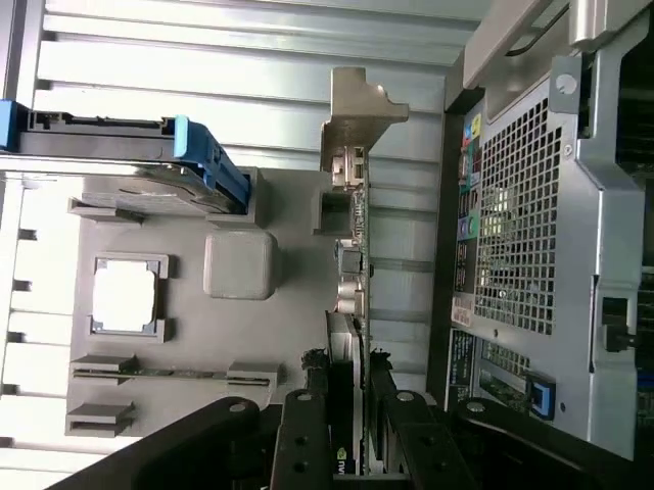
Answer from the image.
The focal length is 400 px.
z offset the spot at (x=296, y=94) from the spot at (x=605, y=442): 178 mm.
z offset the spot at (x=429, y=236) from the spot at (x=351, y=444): 187 mm.
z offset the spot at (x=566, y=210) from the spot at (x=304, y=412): 68 mm.
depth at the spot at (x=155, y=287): 293 mm.
